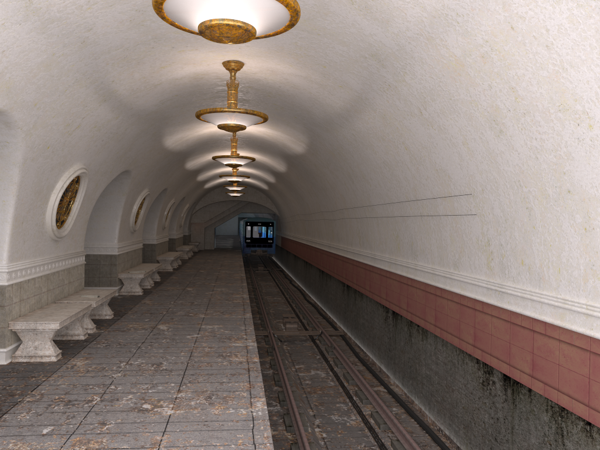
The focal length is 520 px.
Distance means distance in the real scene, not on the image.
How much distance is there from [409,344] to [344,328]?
17.1 feet

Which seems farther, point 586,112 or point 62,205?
point 62,205

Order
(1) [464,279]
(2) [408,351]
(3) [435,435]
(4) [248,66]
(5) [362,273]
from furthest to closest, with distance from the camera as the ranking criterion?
(5) [362,273]
(2) [408,351]
(4) [248,66]
(3) [435,435]
(1) [464,279]

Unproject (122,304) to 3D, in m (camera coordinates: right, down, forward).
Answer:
(-3.75, 1.69, 11.00)

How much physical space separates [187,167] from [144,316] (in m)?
7.71

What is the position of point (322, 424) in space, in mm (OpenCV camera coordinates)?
(332, 2933, 7638)

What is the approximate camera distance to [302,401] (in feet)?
27.5

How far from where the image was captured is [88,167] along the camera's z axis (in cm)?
845

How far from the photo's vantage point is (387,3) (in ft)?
14.6

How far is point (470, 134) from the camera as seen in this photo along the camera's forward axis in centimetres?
523

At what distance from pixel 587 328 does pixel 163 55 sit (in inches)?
214

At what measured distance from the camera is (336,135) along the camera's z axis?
9.28m

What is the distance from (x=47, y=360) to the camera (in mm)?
6559

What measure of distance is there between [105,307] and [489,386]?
674 cm

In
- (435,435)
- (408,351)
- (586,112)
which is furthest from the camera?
(408,351)

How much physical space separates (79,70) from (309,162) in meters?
7.92

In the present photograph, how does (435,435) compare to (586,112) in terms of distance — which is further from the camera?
(435,435)

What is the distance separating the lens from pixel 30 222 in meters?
6.97

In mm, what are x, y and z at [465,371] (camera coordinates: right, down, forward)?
(2075, 1840, 6512)

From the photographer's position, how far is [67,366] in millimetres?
6355

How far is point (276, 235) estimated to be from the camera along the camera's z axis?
119ft

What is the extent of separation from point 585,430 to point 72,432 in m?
4.27

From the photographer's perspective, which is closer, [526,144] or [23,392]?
[526,144]
